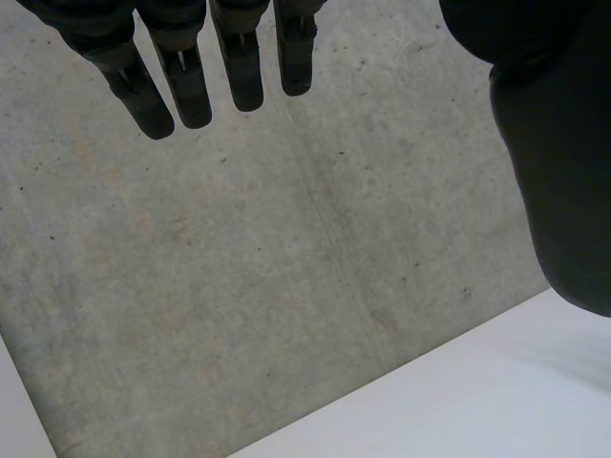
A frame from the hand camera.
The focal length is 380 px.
**Estimate how far from the lens the spot at (170,251) is. (in cm)**
65.1 centimetres.

**What's the distance from my viewpoint to the spot at (92,196) (cm)?**
62.9 centimetres.

**Need depth of the spot at (142,250) from the camera. (in cm)**
64.2 centimetres.

